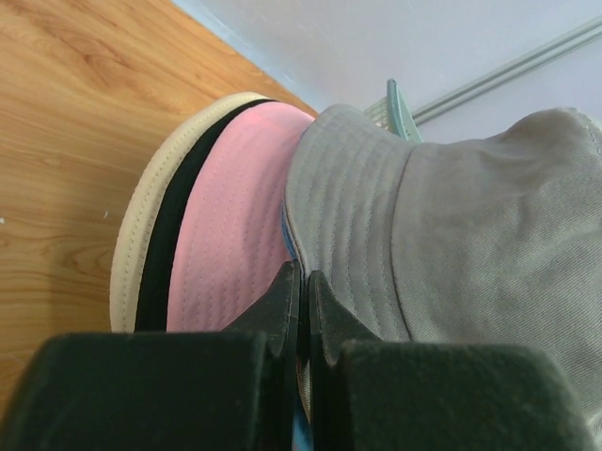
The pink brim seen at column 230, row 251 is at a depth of 0.145 meters.
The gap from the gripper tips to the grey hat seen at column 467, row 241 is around 0.063 meters.
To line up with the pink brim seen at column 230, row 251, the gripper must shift left.
